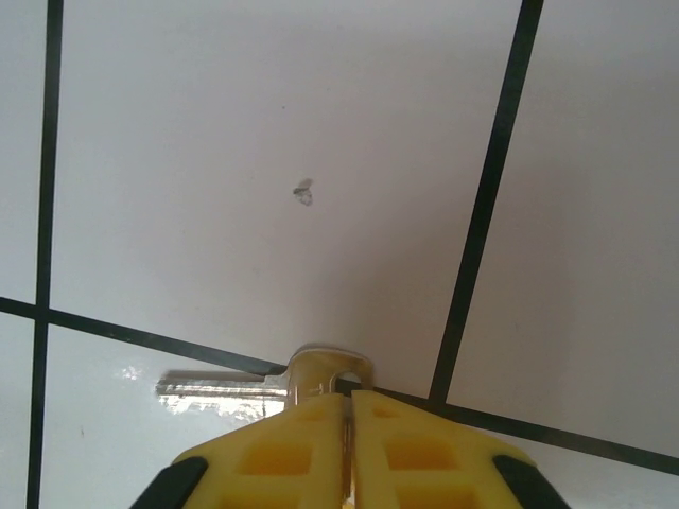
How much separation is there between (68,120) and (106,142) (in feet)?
0.035

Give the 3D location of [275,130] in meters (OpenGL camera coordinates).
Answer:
(-0.014, 0.027, -0.089)

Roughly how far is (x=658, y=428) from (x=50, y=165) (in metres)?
0.148

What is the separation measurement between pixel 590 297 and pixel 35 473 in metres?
0.148

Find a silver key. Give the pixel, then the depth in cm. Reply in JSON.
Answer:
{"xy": [318, 373], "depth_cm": 9.5}

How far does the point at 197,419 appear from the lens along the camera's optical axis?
10.4 cm

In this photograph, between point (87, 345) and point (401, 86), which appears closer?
point (401, 86)

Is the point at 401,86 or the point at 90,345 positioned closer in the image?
the point at 401,86

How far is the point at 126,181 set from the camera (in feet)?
0.316

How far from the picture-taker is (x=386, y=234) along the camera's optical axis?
3.53 inches

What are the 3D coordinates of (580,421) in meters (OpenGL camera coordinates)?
(0.052, -0.035, -0.090)

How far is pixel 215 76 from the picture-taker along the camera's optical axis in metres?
0.089

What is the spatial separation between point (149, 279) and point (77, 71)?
0.162 feet

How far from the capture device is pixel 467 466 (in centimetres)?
6.0

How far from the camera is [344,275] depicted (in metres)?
0.092

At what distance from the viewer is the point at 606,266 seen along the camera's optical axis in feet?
0.276

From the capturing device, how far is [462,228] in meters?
0.087
